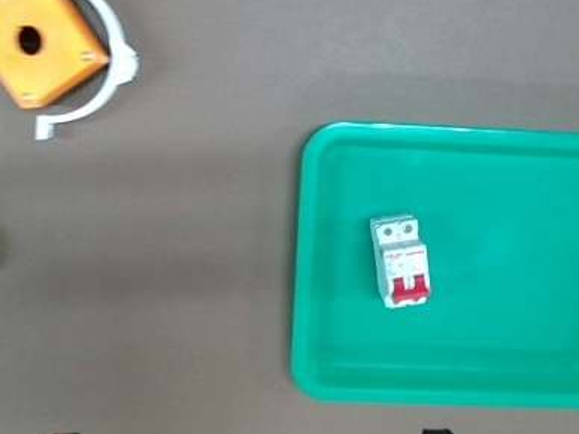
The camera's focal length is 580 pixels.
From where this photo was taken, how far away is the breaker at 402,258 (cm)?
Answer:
47.7 cm.
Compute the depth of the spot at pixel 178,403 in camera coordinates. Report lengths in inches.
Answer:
22.7 in.
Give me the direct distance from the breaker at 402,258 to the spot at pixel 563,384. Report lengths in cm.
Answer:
23.2 cm.
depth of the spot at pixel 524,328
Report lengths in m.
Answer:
0.561 m.
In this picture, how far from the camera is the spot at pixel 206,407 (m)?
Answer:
0.578 m.
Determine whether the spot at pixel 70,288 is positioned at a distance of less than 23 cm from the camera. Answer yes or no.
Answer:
No.
